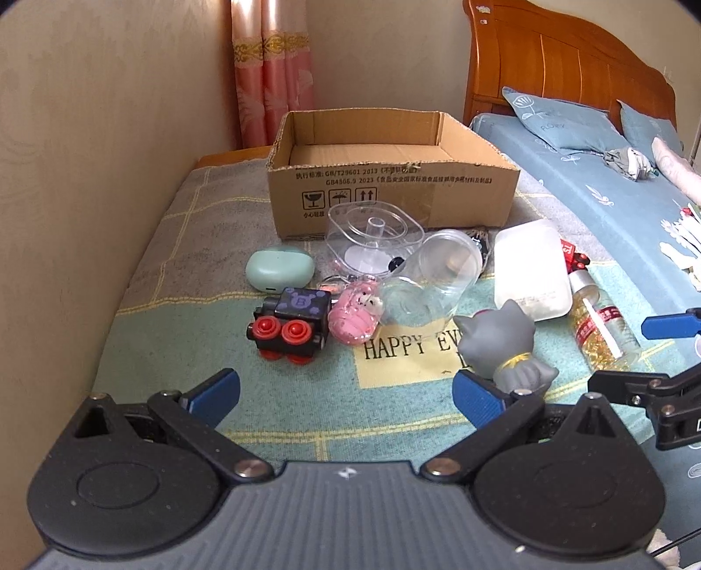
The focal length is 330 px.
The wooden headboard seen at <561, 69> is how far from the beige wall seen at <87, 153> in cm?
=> 180.2 centimetres.
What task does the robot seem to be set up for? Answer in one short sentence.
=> It seems to be set up to pick up the scattered items and put them in the cardboard box.
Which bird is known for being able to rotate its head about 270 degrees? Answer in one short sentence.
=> The owl is known for turning its head that far.
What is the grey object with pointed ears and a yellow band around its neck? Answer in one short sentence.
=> It is a grey cat-shaped figurine.
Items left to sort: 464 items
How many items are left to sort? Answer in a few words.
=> 464 items
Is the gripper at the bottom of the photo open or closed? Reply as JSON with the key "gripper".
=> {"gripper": "open"}
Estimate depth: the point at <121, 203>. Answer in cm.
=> 27.6 centimetres.
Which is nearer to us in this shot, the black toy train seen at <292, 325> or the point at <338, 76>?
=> The black toy train seen at <292, 325>.
